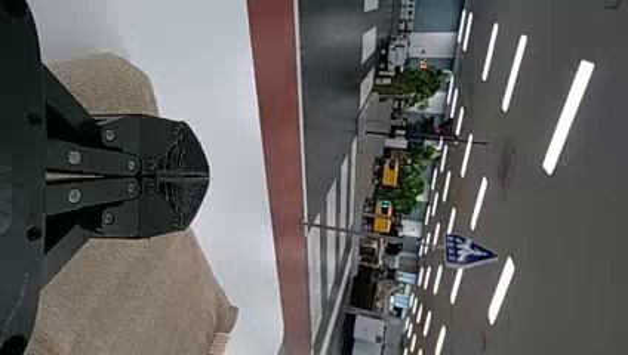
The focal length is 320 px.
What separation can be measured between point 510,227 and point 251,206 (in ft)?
18.016

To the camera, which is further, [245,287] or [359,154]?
[359,154]

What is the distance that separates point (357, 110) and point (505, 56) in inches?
121.13

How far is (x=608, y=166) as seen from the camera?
2.749 m

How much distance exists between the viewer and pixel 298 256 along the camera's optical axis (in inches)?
152.51

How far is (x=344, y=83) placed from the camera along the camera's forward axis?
5.062 meters

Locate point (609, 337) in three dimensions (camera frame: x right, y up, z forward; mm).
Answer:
(2332, -1281, 2520)

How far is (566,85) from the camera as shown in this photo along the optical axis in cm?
368.4

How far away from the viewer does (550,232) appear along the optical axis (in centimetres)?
363.5

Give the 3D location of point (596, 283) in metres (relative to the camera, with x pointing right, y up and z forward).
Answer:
(2.419, -0.921, 2.726)

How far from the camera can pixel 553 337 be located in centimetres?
333.5

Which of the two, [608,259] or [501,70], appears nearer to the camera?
[608,259]

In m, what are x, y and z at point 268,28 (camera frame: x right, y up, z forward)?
(-0.340, 1.108, 2.396)

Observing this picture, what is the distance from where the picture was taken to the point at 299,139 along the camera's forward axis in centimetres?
339.0

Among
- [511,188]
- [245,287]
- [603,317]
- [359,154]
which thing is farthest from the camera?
[359,154]

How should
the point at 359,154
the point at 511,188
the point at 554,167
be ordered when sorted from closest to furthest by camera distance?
the point at 554,167
the point at 511,188
the point at 359,154

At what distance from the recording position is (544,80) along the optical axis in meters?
4.336

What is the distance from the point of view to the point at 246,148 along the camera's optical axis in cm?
49.0

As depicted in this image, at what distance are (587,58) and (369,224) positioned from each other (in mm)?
6268

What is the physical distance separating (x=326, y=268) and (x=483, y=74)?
6067mm

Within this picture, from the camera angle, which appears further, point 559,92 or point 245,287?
point 559,92

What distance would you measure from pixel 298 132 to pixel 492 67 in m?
6.075

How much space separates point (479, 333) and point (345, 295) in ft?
10.677
